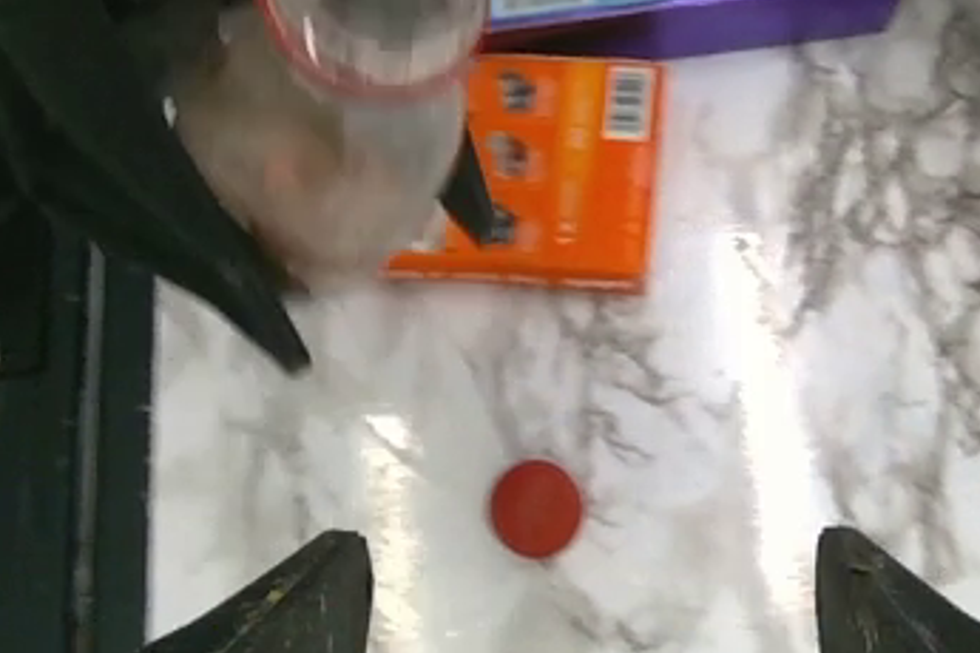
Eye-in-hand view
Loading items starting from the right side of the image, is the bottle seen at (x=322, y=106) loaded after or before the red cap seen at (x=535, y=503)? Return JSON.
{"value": "after"}
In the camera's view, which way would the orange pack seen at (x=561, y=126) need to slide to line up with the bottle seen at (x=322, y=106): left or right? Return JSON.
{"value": "left"}
